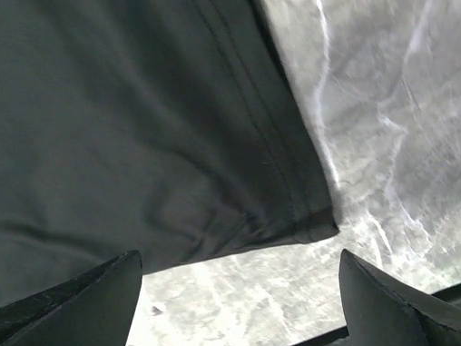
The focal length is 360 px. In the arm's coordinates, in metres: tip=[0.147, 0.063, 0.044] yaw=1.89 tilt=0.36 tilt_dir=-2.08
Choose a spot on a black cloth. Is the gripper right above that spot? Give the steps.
Black cloth: at (122, 126)
Where the gripper would land: (259, 213)
Offset right in the picture ≈ -0.066 m
Offset up in the picture ≈ 0.040 m
Picture right, in the arm's axes = (cos(yaw), sin(yaw)) = (cos(1.89), sin(1.89)) = (-0.314, 0.949)
Picture up, in the arm's axes = (-sin(yaw), cos(yaw)) = (-0.949, -0.314)
Move = offset right × picture right + offset up × picture up = -0.066 × (-0.314, 0.949) + 0.040 × (-0.949, -0.314) = (-0.017, -0.075) m
Target = tip + move = (0.147, 0.063) + (-0.017, -0.075) = (0.130, -0.012) m
Length of the move = √((-0.017)² + (-0.075)²) = 0.077 m
Lined up (within 0.02 m)? 0.077 ≥ 0.02, so no
